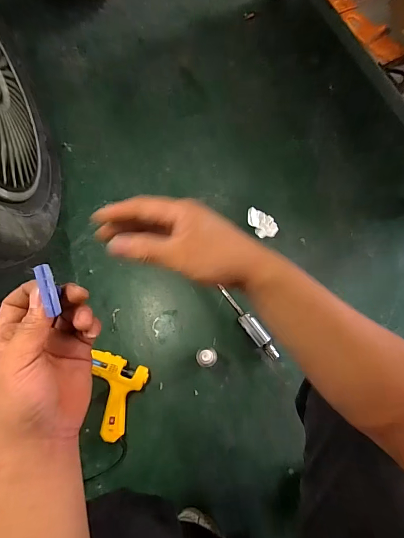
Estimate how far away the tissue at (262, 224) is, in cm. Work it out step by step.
Edge pixels: (261, 210), (261, 238)
True size ≈ 7.0 cm
Size in the image = 238 - 210 = 28 px
Focal length ≈ 310 px
Distance from the camera = focal length * true size / size in the image = 310 * 7.0 / 28 = 77.5 cm
